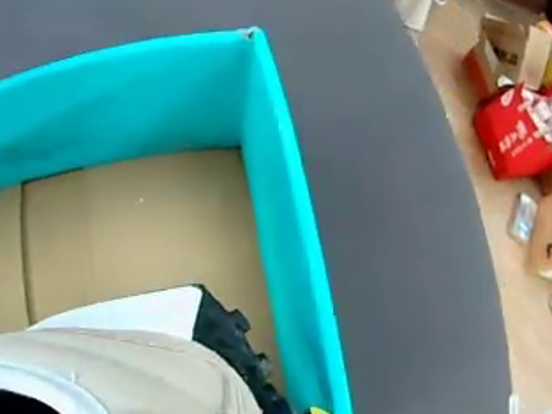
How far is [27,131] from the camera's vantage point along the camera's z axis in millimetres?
229

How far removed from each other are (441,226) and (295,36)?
0.260m

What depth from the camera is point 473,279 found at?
1.108 ft

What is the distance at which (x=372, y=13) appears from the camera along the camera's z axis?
430 mm

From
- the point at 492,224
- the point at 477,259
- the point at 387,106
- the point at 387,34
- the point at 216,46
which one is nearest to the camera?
the point at 216,46

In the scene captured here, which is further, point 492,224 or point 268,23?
point 492,224

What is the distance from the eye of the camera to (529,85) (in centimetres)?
120.7

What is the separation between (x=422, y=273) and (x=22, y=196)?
384 millimetres

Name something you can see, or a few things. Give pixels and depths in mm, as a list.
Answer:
- open teal shoebox [66,101]: 216 mm

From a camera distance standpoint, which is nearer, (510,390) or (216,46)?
(216,46)

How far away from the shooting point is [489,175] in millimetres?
1306

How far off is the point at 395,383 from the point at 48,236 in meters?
0.337

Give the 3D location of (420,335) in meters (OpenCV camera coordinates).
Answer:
(0.135, 0.115, 0.312)

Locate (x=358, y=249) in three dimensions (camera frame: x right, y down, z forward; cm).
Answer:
(7.4, 3.7, 32.8)

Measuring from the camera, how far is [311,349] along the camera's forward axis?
18.8 centimetres

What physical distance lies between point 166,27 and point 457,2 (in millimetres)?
1934

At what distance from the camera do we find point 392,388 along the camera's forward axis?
0.963 feet

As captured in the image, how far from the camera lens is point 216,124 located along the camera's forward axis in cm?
29.4
